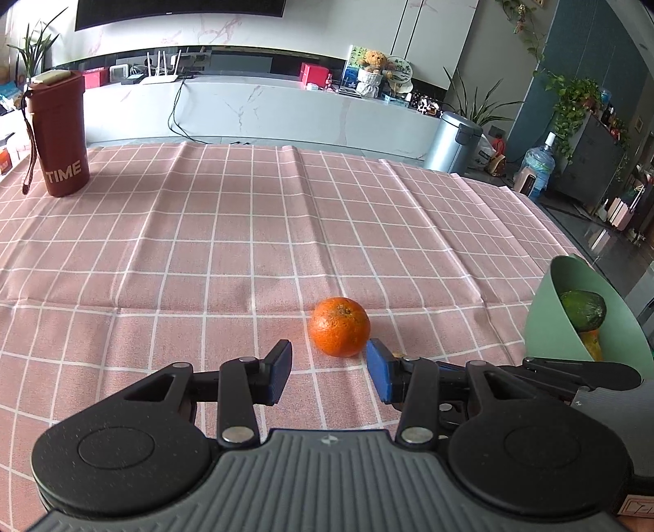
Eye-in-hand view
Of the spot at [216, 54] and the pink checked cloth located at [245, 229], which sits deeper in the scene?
the spot at [216, 54]

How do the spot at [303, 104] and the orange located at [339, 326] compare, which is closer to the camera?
the orange located at [339, 326]

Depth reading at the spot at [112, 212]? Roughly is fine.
11 inches

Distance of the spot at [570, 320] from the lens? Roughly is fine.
7 inches

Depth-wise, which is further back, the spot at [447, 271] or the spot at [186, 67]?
the spot at [186, 67]

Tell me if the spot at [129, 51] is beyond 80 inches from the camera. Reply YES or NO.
NO

